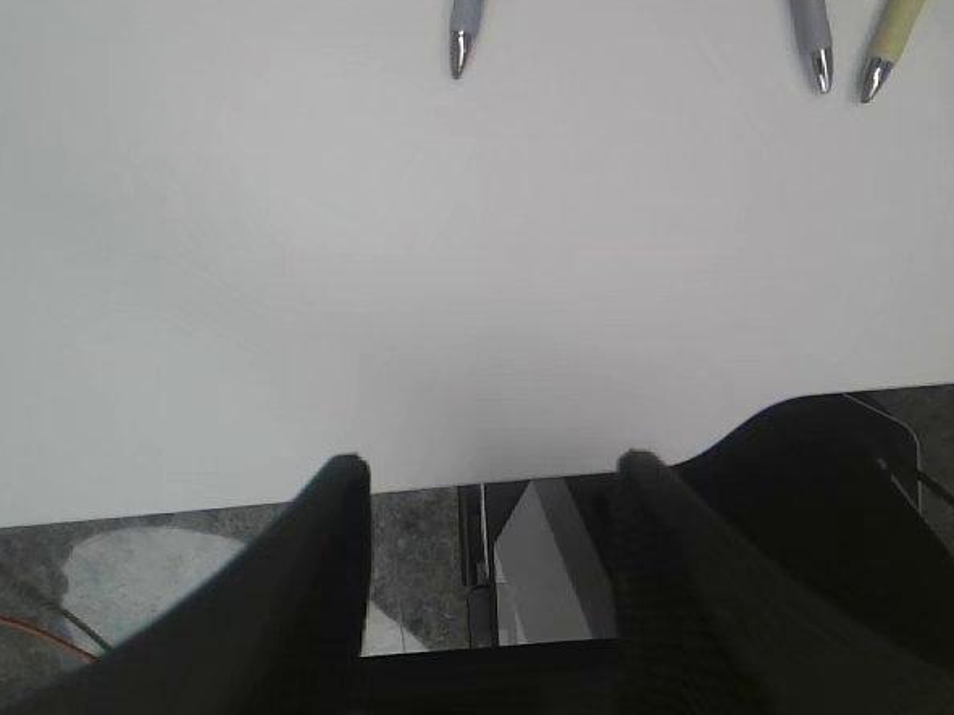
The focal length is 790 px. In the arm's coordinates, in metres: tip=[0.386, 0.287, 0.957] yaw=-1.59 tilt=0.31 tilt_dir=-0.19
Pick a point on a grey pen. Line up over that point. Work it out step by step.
Grey pen: pixel (467, 29)
Where the gripper would land: (458, 353)
Error right in the picture ~ 0.002 m
Error up in the picture ~ 0.123 m
Picture right, in the arm's axes = (cos(yaw), sin(yaw)) = (cos(-1.59), sin(-1.59)) = (-0.019, -1.000)
Picture up, in the arm's axes = (-sin(yaw), cos(yaw)) = (1.000, -0.019)
Move = error right * picture right + error up * picture up = 0.002 * (-0.019, -1.000) + 0.123 * (1.000, -0.019) = (0.123, -0.004) m
Target = tip + move = (0.386, 0.287) + (0.123, -0.004) = (0.509, 0.283) m
Length of the move = sqrt(0.123**2 + (-0.004)**2) = 0.123 m
Lined up before moving (within 0.02 m)? 0.123 >= 0.02, so no
